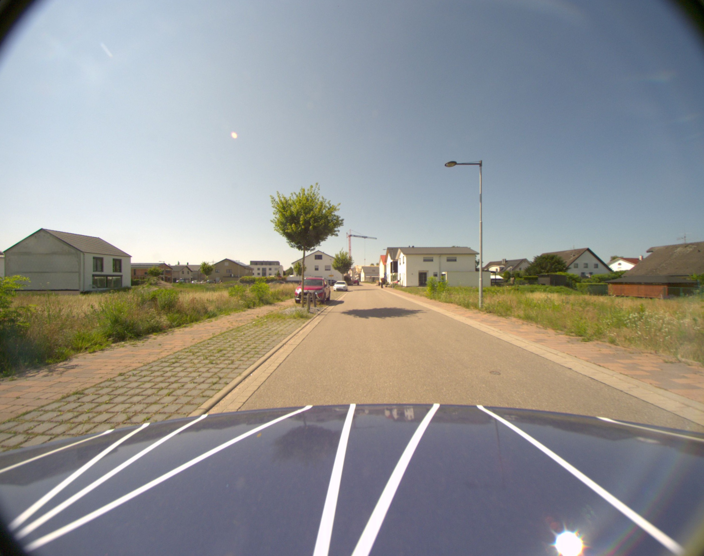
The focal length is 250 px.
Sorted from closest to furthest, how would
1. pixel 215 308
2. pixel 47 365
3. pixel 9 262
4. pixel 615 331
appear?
pixel 47 365, pixel 615 331, pixel 215 308, pixel 9 262

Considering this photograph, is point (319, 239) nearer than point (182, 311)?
No

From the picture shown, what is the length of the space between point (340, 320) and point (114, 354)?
647cm

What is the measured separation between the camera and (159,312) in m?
7.84

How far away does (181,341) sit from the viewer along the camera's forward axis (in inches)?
250

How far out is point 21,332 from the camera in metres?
4.37

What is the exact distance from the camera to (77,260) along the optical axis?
37739 millimetres

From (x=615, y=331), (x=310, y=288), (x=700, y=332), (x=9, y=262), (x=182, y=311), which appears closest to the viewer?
(x=700, y=332)

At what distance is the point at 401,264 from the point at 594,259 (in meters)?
57.2

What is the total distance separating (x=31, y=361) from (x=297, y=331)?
516 centimetres

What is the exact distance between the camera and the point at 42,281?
125 ft

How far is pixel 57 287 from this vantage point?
124ft

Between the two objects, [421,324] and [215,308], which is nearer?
[421,324]

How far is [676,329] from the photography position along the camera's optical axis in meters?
4.98

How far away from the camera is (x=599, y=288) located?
3655 cm

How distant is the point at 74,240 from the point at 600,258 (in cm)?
11215

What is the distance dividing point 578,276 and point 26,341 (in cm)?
7168

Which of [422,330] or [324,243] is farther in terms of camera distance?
[324,243]

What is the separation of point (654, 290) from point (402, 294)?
99.4 ft

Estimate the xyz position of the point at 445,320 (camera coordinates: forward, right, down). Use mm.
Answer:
(9354, 3466, 1497)

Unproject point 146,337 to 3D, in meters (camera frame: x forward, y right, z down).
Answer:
(6.44, -5.39, 1.49)

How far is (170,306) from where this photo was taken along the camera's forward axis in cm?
817

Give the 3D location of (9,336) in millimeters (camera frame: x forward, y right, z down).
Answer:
(4106, -5718, 930)
